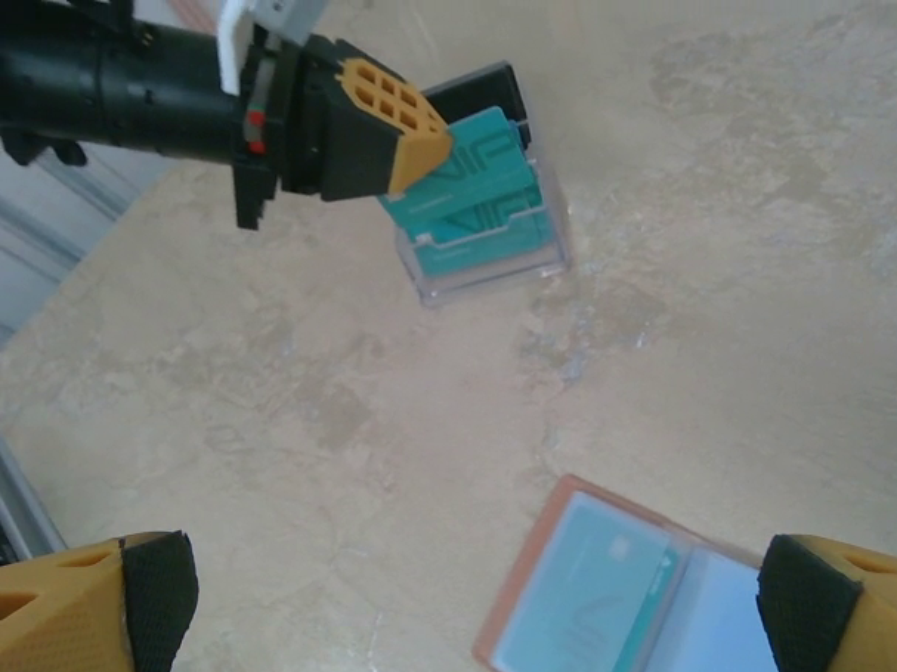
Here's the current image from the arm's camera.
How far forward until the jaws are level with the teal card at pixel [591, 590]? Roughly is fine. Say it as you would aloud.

One hundred thirty-three millimetres.

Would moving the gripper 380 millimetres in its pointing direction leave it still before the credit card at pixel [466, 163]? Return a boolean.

False

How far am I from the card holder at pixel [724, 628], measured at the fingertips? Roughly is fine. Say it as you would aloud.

Two hundred fourteen millimetres.

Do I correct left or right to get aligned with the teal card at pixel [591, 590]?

Right.

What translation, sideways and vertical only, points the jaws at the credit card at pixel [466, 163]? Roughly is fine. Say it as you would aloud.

Left by six millimetres and up by sixteen millimetres.

